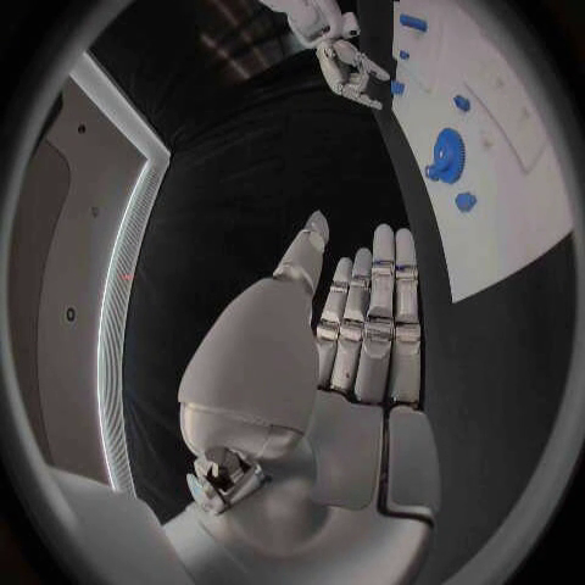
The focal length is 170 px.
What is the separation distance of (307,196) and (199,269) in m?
0.634

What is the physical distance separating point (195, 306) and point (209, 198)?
1.957ft

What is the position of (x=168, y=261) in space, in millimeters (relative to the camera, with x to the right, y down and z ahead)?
(-818, -163, 894)

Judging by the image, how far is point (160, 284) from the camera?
2.830ft

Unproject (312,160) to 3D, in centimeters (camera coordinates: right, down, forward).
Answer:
(9.2, -57.3, 79.6)

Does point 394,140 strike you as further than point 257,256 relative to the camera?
No

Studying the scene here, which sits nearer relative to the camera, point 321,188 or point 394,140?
point 394,140

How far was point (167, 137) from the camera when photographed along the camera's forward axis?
1.292 meters

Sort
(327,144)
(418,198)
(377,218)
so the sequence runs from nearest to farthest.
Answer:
(418,198)
(377,218)
(327,144)

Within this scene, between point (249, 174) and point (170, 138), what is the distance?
1.530 metres

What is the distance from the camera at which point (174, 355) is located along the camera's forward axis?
0.711 metres

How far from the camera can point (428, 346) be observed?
0.723 ft

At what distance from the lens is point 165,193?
1182 millimetres

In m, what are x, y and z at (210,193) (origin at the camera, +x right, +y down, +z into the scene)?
(-0.572, -0.537, 0.968)

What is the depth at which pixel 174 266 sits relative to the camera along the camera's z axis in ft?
2.848

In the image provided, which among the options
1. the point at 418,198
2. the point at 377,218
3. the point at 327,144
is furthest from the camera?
the point at 327,144

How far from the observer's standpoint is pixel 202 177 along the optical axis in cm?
105.5

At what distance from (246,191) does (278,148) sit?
12.50 inches

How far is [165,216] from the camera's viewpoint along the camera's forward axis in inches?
41.69

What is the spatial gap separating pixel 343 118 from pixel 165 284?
1396mm

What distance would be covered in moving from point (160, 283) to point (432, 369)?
1.278 meters

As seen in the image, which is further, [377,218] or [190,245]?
[190,245]

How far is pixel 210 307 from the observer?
0.733 metres
